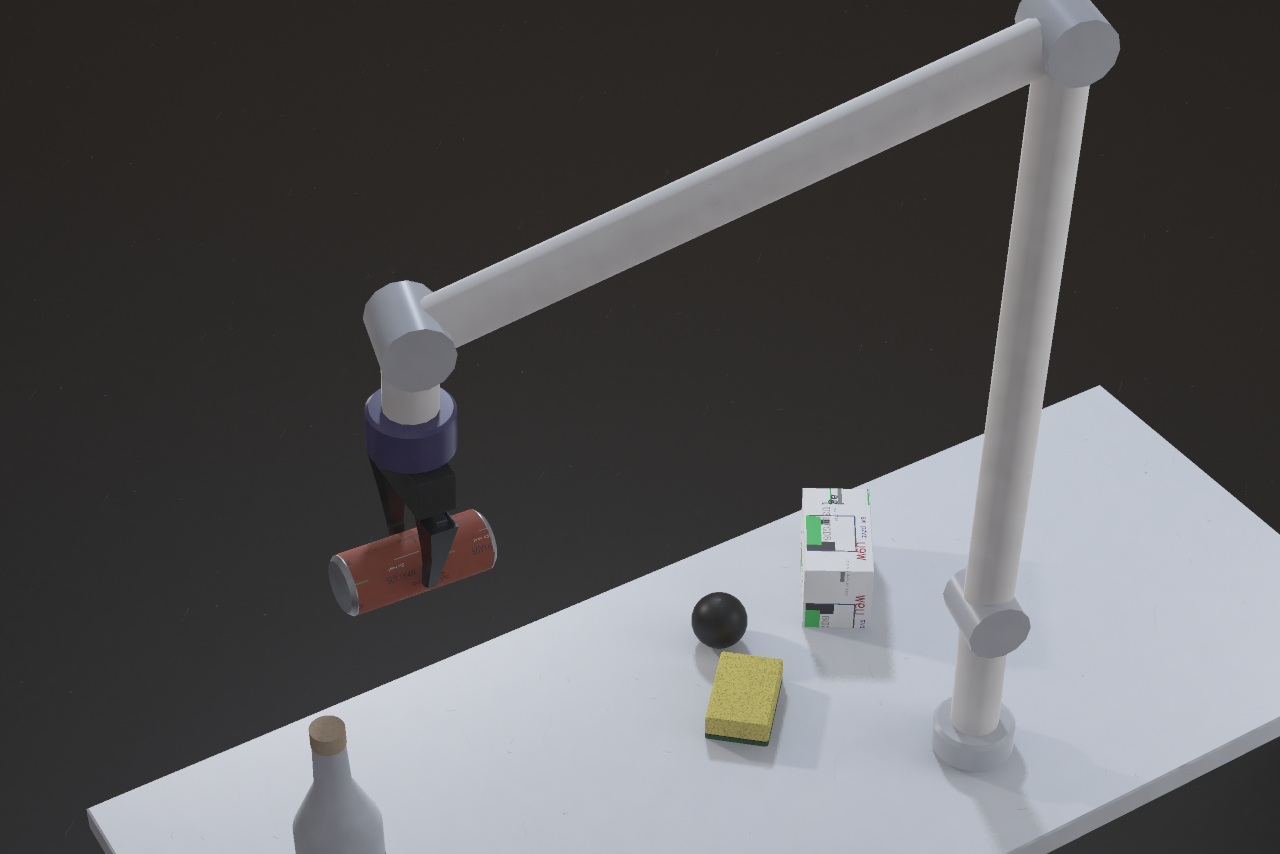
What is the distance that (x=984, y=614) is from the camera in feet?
7.870

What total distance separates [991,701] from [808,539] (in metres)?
0.281

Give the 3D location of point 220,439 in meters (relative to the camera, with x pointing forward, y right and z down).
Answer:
(4.069, -0.648, 0.019)

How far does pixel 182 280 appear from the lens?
4.390 metres

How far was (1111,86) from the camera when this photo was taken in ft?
15.906

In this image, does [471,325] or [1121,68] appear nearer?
[471,325]

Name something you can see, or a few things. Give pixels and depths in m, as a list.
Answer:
- ball (719, 620): 2.617 m
- sponge (744, 699): 2.559 m

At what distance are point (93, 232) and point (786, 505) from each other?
1354 millimetres

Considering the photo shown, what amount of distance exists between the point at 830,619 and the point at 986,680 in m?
0.247

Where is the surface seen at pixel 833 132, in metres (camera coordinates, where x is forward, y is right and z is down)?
(2.028, 0.149, -0.227)

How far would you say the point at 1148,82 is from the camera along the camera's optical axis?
4.858m

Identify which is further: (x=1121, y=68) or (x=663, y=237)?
(x=1121, y=68)

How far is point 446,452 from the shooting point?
2093 mm

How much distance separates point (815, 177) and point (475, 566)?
1.450ft

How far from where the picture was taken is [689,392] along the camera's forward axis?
4156 mm

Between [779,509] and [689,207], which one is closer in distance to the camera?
[689,207]

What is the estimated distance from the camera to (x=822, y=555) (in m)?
2.646

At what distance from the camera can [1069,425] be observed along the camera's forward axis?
292.7cm
